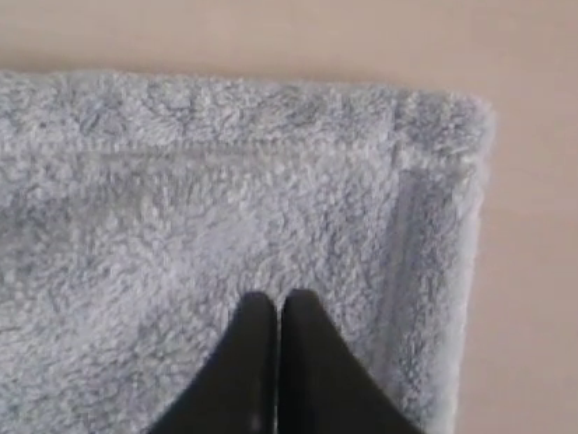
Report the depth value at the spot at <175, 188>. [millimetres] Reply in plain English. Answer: The z-distance from the camera to the spot at <175, 188> is 174mm.
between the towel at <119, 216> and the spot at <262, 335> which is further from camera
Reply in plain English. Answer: Of the towel at <119, 216> and the spot at <262, 335>, the one sitting further away is the towel at <119, 216>.
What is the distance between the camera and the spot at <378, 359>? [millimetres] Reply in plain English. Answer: The spot at <378, 359> has a depth from the camera of 172mm.
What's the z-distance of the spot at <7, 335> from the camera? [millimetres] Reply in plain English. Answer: The spot at <7, 335> appears at a camera distance of 173mm.
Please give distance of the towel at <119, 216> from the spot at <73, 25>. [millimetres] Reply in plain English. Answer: Measured in 3D, the distance from the towel at <119, 216> to the spot at <73, 25> is 51mm.
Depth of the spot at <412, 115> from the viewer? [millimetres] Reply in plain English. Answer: The range from the camera to the spot at <412, 115> is 173mm.
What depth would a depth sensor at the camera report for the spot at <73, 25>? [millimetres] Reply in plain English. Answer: The spot at <73, 25> is at a depth of 175mm.
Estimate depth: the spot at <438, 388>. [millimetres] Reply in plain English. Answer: Judging by eye, the spot at <438, 388> is 172mm from the camera.
